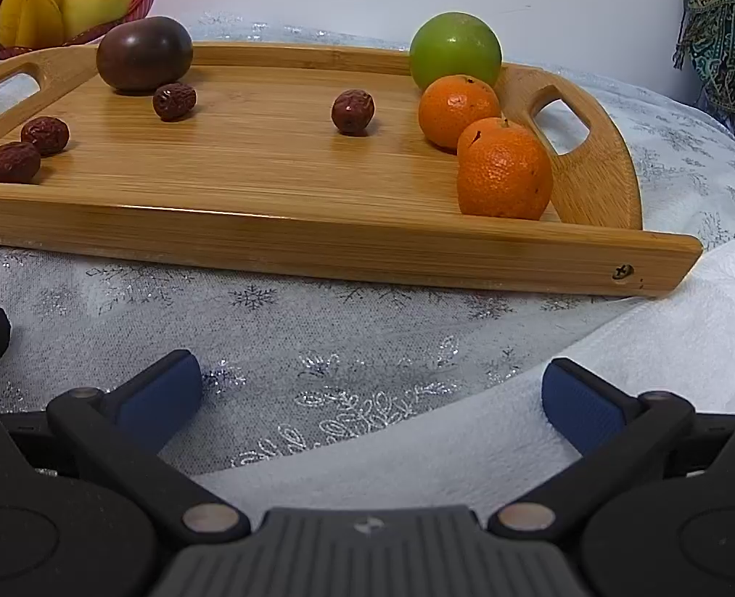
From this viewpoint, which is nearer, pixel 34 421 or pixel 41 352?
pixel 34 421

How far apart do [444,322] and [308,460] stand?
0.219ft

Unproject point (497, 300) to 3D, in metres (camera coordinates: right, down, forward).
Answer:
(0.045, 0.001, 0.186)

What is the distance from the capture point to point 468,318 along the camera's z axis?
7.02 inches

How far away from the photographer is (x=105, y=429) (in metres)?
0.077

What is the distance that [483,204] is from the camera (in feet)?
0.600

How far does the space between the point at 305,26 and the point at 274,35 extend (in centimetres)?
24.2

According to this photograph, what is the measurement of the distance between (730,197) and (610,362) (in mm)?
198

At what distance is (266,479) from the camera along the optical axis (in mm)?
130

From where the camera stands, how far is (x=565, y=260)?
17.4cm

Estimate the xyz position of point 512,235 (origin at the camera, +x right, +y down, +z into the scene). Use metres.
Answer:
(0.047, -0.020, 0.169)

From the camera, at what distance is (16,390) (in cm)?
13.5

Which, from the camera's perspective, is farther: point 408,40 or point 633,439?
point 408,40

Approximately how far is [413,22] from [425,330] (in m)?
0.623

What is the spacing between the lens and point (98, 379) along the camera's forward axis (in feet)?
0.484

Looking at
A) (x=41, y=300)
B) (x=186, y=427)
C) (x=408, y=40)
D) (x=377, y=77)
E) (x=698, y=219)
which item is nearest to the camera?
(x=186, y=427)

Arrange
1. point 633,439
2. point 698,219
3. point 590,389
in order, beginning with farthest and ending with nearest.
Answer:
1. point 698,219
2. point 590,389
3. point 633,439

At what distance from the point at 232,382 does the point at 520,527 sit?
0.109 metres

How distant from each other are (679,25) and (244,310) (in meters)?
0.771

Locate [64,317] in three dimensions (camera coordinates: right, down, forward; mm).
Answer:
(-104, 9, 166)

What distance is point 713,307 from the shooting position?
0.583ft

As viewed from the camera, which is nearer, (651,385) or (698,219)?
(651,385)

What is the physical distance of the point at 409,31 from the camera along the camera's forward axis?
0.670 meters
